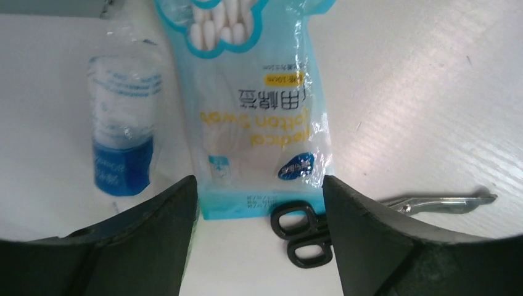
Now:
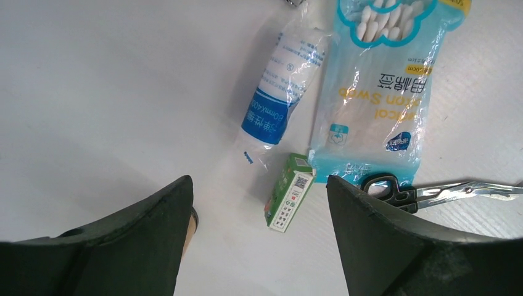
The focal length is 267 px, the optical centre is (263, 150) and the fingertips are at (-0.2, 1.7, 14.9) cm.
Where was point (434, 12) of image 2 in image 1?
out of view
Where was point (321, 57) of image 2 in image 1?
[142, 86]
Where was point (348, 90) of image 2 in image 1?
[209, 114]
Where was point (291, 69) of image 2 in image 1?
[105, 109]
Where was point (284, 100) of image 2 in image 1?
[114, 148]
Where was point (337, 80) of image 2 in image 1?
[195, 102]
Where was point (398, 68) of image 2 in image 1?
[255, 81]
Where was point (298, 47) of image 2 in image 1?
[105, 79]
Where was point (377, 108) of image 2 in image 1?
[249, 134]
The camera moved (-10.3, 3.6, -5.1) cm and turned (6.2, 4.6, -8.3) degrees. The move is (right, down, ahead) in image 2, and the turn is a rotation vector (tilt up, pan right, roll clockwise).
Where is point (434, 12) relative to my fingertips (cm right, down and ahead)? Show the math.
Same point in image 1: out of view, so can't triangulate
Depth by eye ≈ 16.8 cm
Right of the camera ≈ 10.9 cm
Down from the camera ≈ -8.8 cm
Offset = (right, down, depth) − fingertips = (10.9, -8.8, 16.8) − (-0.2, 1.7, 14.9) = (11.1, -10.5, 1.9) cm
If I closed now, would that point be between the fingertips? no
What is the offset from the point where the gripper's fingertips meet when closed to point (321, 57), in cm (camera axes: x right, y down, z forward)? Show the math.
Same point in image 1: (142, 86)
Lens distortion: small
Without the rotation = (142, 86) rotated by (-6.2, -4.6, 8.3) degrees = (127, 95)
Shift in x = 127 − 321 = -194 px
Pixels from centre = 127 − 263 = -136 px
Depth = (focal length × move right − pixels from centre × move ahead) / shift = (267 × (-10.3) − (-136) × (-5.1)) / (-194) = (-2750.1 − 693.6) / (-194) = -3443.7 / (-194) = 17.8 cm
Right of the camera = (x − centre x) × depth / focal length = (321 − 263) × 17.8 / 267 = 3.9 cm
Down from the camera = (y − centre y) × depth / focal length = (57 − 150) × 17.8 / 267 = -6.2 cm
Offset = (right, down, depth) − fingertips = (3.9, -6.2, 17.8) − (-0.2, 1.7, 14.9) = (4.1, -7.9, 2.9) cm
If I closed now, would that point be between the fingertips? no
